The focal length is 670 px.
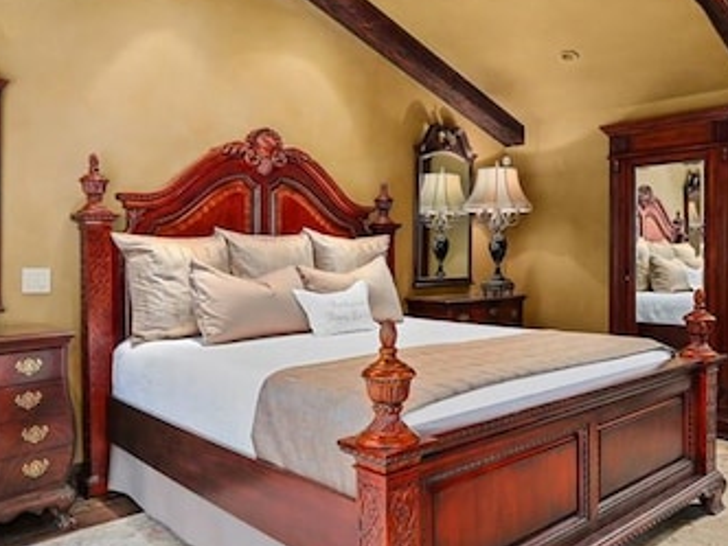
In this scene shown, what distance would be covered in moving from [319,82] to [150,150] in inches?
55.0

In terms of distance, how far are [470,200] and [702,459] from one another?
2969mm

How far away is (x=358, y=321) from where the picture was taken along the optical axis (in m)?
3.72

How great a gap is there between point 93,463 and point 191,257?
1214 millimetres

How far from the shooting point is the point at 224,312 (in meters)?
3.41

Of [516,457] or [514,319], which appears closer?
[516,457]

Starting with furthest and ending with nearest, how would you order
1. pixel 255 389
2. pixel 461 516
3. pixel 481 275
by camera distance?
pixel 481 275 → pixel 255 389 → pixel 461 516

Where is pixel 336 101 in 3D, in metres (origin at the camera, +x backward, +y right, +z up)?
(-5.02, -0.19, 1.25)

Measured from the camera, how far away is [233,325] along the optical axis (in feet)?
11.2

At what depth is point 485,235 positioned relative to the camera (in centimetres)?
605

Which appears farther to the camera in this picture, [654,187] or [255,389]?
[654,187]

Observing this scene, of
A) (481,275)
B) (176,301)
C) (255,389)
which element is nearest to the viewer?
(255,389)

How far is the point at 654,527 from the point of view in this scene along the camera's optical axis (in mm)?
2911

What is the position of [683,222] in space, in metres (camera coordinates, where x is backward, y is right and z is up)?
(-4.98, 2.43, 0.38)

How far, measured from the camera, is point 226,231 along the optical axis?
4.20 meters

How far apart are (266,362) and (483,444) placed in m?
1.05

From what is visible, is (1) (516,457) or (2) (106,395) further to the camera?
(2) (106,395)

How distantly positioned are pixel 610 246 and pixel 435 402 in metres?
3.81

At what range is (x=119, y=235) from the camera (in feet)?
12.2

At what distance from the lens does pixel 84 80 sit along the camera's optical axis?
3.86 meters

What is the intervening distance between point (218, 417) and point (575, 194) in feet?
13.3

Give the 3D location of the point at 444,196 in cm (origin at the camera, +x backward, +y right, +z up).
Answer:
(-558, 68, 63)

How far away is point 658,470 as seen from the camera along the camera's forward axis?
2.88 m
